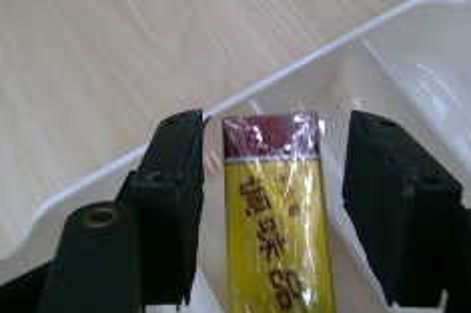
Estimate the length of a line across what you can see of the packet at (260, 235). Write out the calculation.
Actual span: about 1.8 cm
Endpoints: (226, 237), (324, 232)
Span in pixels = sqrt((324 - 226)^2 + (237 - 232)^2) = 98 px
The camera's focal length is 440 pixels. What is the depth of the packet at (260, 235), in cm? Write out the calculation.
Depth = focal length * actual span / span in pixels = 440 * 1.8 / 98 = 8.1 cm
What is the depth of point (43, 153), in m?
0.240
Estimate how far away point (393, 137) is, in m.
0.085
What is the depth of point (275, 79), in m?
0.201
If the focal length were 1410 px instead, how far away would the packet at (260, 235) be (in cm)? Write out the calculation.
Depth = focal length * actual span / span in pixels = 1410 * 1.8 / 98 = 25.9 cm
